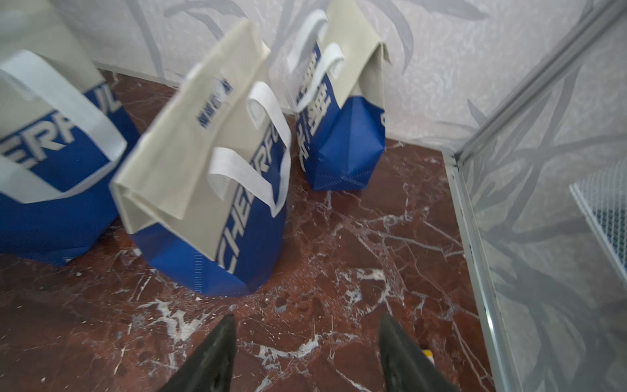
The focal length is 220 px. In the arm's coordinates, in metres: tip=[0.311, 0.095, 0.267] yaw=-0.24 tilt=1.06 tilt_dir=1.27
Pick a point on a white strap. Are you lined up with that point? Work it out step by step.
White strap: pixel (227, 165)
Spot straight below the gripper: (284, 345)
Gap right in the image ≈ -0.062 m
Gap up in the image ≈ 0.105 m
Image right, in the arm's axes = (cos(yaw), sin(yaw)) = (cos(-0.24), sin(-0.24)) = (0.971, -0.238)
Image up, in the arm's axes = (-sin(yaw), cos(yaw)) = (0.238, 0.971)
Move = gap right × image right + gap up × image up = -0.062 × (0.971, -0.238) + 0.105 × (0.238, 0.971) = (-0.035, 0.117) m
New position = tip + move = (0.311, 0.095) + (-0.035, 0.117) = (0.276, 0.212) m
Distance to move = √((-0.035)² + 0.117²) = 0.122 m
Lined up (within 0.02 m)? 0.122 ≥ 0.02, so no
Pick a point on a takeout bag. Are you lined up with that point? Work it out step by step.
Takeout bag: pixel (199, 185)
Spot straight below the gripper: (284, 345)
Gap right in the image ≈ -0.077 m
Gap up in the image ≈ 0.083 m
Image right, in the arm's axes = (cos(yaw), sin(yaw)) = (cos(-0.24), sin(-0.24)) = (0.971, -0.238)
Image up, in the arm's axes = (-sin(yaw), cos(yaw)) = (0.238, 0.971)
Move = gap right × image right + gap up × image up = -0.077 × (0.971, -0.238) + 0.083 × (0.238, 0.971) = (-0.055, 0.099) m
New position = tip + move = (0.311, 0.095) + (-0.055, 0.099) = (0.256, 0.194) m
Distance to move = √((-0.055)² + 0.099²) = 0.113 m
Lined up (within 0.02 m)? 0.113 ≥ 0.02, so no
